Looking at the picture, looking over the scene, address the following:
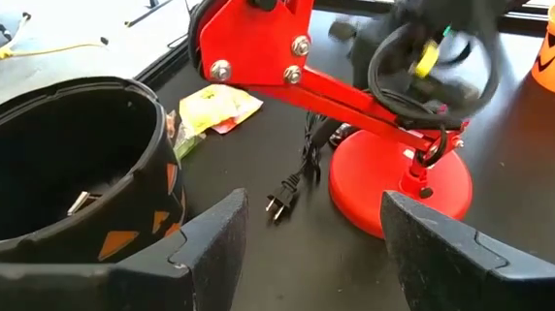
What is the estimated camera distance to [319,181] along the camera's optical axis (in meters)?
0.37

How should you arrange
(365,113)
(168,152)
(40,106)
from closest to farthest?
(365,113)
(168,152)
(40,106)

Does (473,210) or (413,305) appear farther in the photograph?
(473,210)

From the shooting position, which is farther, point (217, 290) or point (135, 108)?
point (135, 108)

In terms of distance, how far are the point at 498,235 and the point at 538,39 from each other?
431mm

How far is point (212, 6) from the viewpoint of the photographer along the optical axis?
131 millimetres

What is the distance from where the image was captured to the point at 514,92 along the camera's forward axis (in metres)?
0.45

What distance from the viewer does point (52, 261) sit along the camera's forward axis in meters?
0.19

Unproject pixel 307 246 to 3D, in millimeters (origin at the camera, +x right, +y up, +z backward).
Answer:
(29, -90, -312)

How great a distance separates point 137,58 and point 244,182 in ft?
7.43

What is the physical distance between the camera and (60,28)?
2.73 metres

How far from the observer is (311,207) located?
0.34 meters

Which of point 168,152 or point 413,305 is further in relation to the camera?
point 168,152

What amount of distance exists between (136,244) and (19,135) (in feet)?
0.53

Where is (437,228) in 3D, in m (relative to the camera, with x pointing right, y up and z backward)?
(0.038, -0.017, -0.075)

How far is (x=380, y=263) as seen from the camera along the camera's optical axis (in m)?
0.30

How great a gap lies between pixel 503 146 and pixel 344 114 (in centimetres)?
29.6

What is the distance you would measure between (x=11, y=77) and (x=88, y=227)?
9.204 ft

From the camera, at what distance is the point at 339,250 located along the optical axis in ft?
1.01

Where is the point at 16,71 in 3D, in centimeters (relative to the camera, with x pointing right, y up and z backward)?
(-195.0, 63.0, -230.3)

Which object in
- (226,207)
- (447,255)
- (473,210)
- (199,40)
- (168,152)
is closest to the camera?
(447,255)

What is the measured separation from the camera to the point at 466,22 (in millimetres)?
221

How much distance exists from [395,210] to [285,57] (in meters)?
0.09
